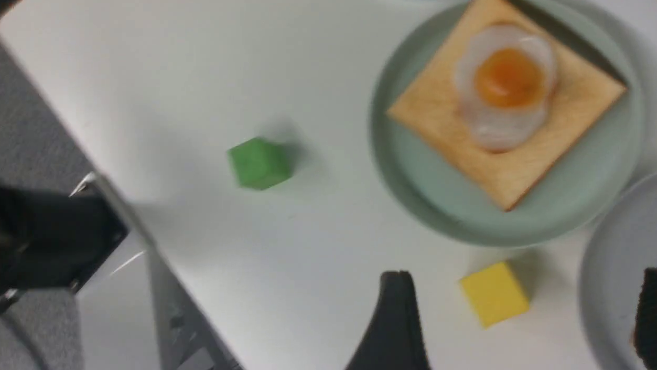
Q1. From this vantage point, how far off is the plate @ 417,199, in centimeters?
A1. 37.4 cm.

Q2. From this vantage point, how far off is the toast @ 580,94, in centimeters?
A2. 31.0 cm.

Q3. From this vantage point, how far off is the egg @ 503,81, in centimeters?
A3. 31.9 cm.

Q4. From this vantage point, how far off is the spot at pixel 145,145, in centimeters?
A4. 50.3 cm.

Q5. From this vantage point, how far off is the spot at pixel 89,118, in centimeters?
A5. 54.1 cm.

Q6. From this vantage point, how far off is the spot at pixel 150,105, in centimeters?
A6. 50.6 cm.

